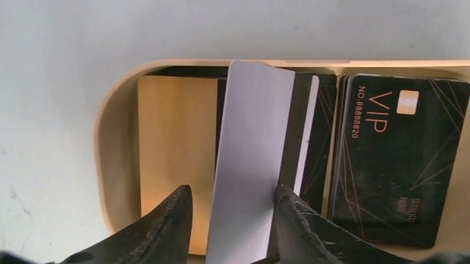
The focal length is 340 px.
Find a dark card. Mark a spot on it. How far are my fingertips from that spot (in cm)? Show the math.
Where the fingertips would meet: pixel (232, 192), depth ≈ 14.9 cm
Dark card: pixel (401, 121), depth ≈ 15.7 cm
Ahead = object depth - fingertip depth = 15.7 - 14.9 = 0.8 cm
Right of the fingertips ≈ 7.9 cm
Down from the fingertips ≈ -3.2 cm
Straight-line distance = √(ahead² + right² + down²) = √(0.8² + 7.9² + (-3.2)²) = 8.6 cm
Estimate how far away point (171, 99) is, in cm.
14.7
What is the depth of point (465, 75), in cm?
14.7
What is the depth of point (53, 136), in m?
0.196
